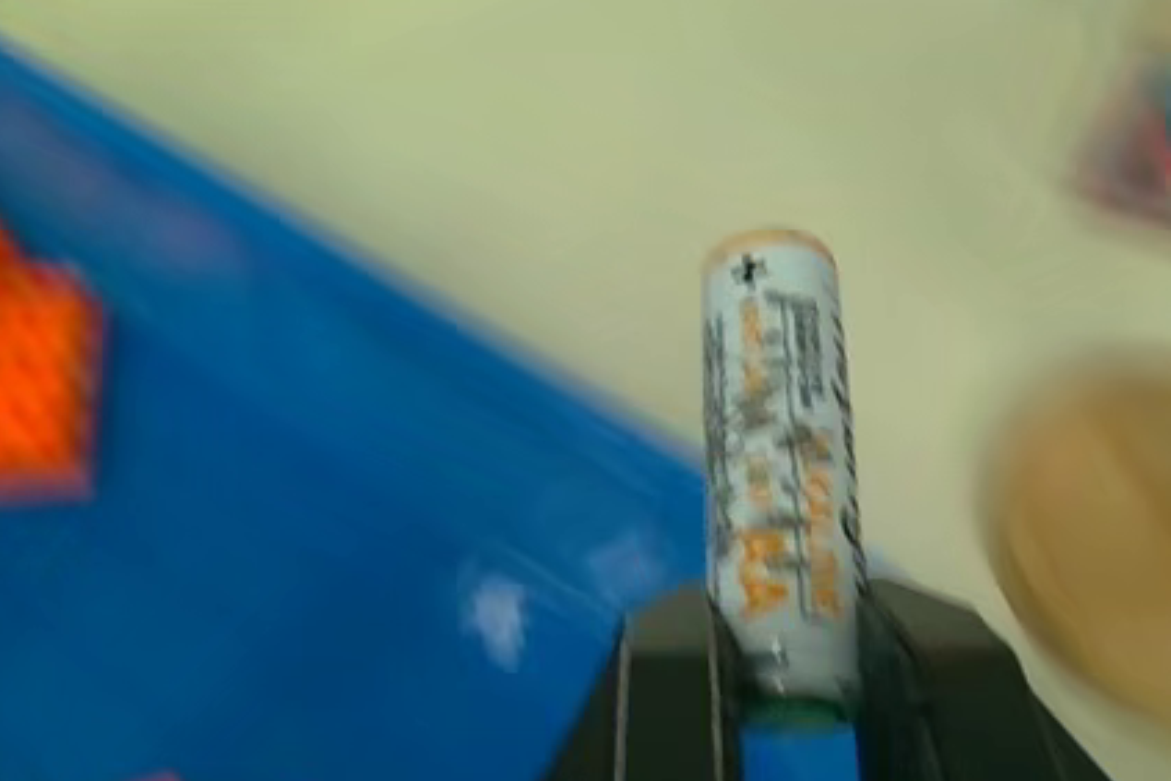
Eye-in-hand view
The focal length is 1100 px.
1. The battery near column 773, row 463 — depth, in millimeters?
101
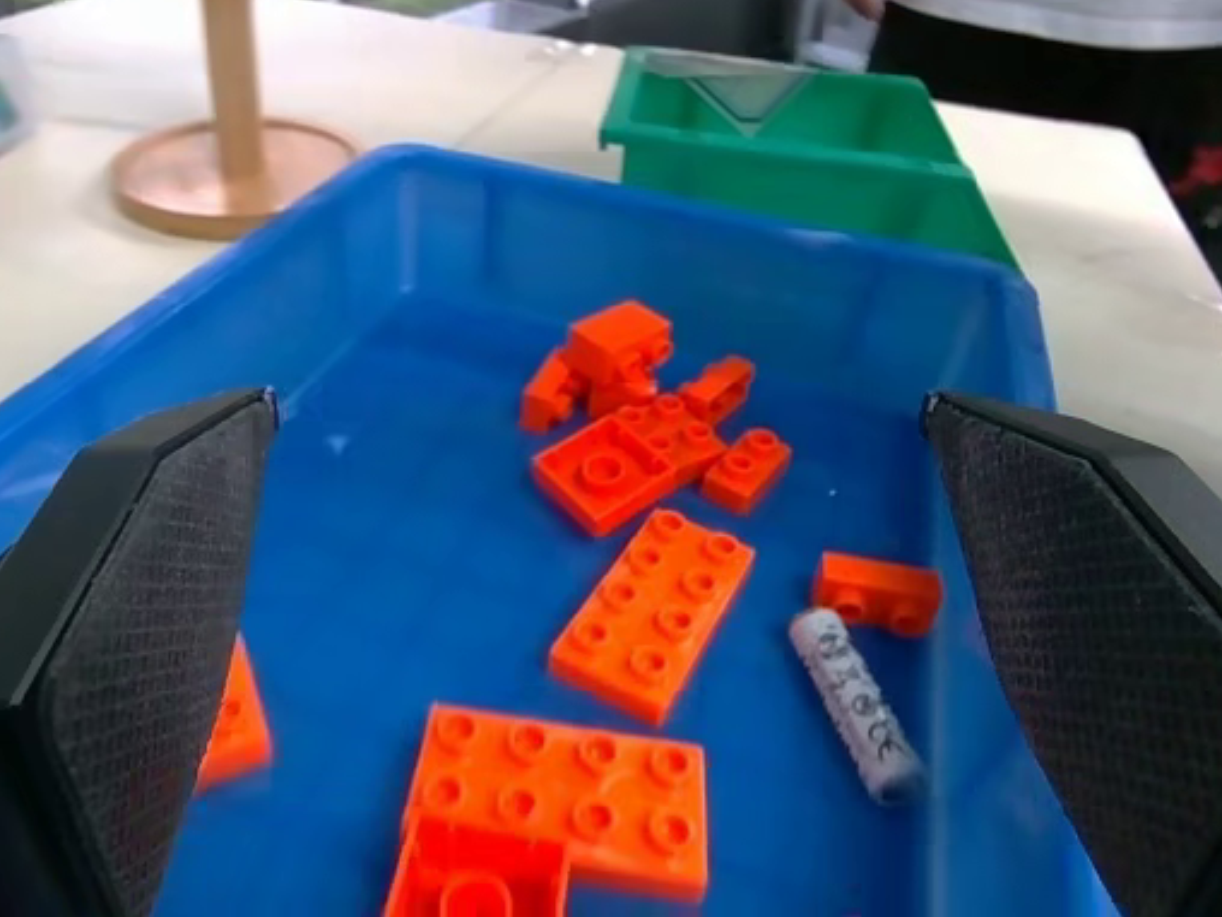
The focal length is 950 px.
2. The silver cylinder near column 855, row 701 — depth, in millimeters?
217
